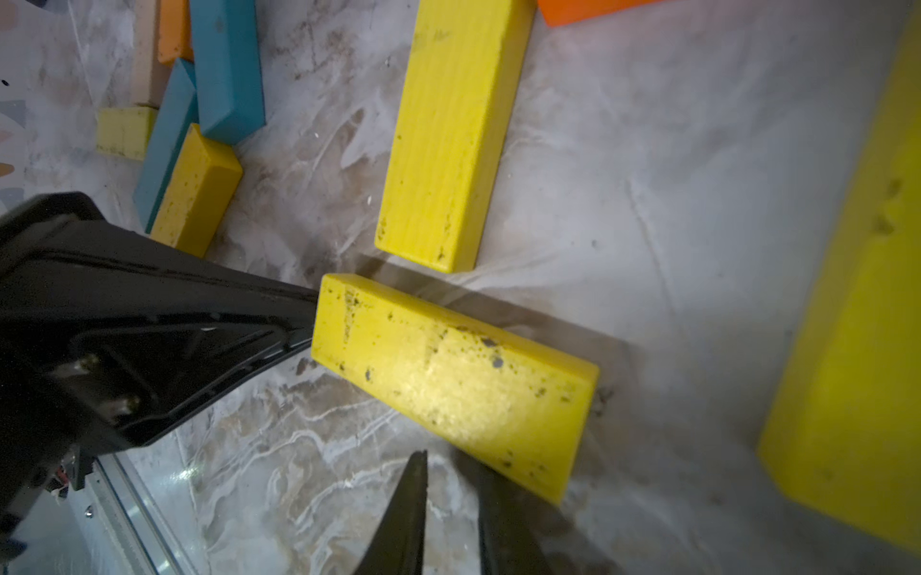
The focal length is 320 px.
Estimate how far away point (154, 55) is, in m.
0.18
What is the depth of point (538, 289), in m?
0.09
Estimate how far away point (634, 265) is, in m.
0.08
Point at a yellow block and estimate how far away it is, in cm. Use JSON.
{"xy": [209, 170], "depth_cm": 14.9}
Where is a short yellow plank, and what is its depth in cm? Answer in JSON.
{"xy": [123, 124], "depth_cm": 20.1}
